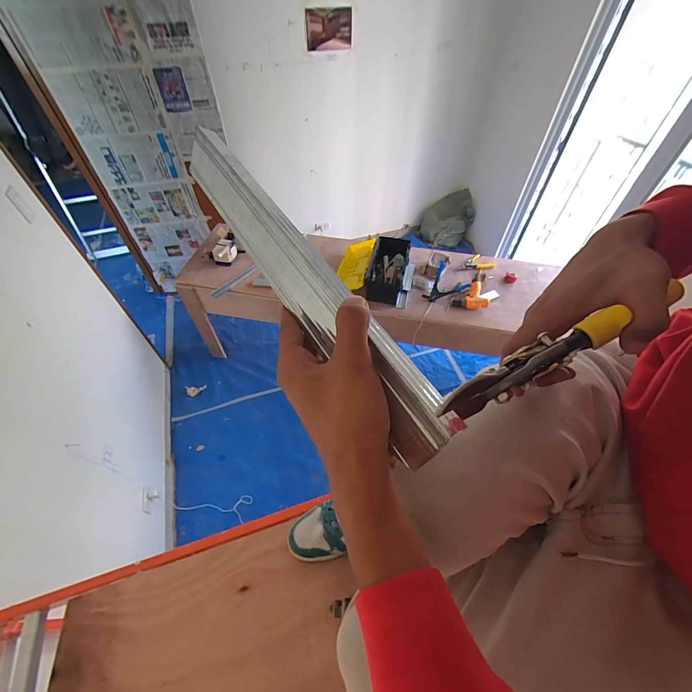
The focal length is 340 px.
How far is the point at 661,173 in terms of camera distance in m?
1.80

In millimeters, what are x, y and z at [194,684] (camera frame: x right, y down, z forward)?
(-254, 569, 564)

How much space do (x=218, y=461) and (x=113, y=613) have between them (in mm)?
1443

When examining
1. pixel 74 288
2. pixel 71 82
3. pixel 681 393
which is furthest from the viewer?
pixel 71 82

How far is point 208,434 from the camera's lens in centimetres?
211.0

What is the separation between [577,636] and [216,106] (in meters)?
2.50

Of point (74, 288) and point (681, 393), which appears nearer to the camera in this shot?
point (681, 393)

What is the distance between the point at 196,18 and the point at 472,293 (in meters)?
2.05

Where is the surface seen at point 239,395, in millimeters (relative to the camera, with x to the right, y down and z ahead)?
(-735, 342, 2320)

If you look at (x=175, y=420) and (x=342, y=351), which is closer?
(x=342, y=351)

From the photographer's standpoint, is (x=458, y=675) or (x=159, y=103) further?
(x=159, y=103)

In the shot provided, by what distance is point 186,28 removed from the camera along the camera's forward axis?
1771mm

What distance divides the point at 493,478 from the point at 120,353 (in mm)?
2099

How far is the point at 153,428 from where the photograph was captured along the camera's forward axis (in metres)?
1.95

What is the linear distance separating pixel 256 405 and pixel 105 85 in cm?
200.2

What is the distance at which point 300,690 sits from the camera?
0.55 metres

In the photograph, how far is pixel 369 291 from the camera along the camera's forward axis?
5.914 feet

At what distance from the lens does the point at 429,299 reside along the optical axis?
6.205 feet

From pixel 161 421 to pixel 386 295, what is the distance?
153.0cm

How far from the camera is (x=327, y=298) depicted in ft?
0.80

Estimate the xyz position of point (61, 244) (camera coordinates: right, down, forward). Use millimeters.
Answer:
(-1269, -450, 1492)

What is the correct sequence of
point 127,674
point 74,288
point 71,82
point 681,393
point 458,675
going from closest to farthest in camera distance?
point 458,675 → point 681,393 → point 127,674 → point 74,288 → point 71,82

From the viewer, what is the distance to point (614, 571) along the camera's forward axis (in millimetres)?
301
